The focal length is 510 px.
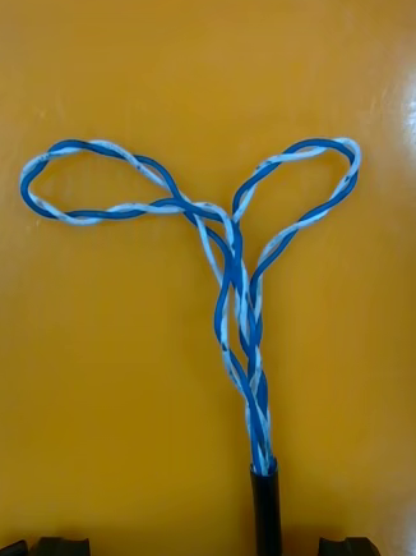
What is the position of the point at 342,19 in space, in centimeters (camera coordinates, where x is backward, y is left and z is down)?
(-8.9, -2.3, -4.4)

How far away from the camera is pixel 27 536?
9.8 cm

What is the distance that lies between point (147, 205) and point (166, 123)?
14 mm

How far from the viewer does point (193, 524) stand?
100 millimetres

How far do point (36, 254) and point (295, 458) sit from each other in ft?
0.21

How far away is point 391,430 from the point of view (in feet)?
0.33

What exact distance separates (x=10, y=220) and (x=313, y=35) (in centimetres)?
6.2

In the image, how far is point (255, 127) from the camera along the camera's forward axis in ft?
0.30

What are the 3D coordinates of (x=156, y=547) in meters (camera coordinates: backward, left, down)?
(-0.100, 0.011, 0.055)

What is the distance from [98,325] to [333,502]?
60mm

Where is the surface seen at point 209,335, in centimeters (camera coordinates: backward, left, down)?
(-9.4, 0.0, 1.1)

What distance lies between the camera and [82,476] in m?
0.10

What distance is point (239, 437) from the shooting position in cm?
9.8

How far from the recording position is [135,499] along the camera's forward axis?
3.87 inches

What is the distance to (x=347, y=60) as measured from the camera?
90 millimetres

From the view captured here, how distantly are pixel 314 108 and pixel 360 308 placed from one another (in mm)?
37

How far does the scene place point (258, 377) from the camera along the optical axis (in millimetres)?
93
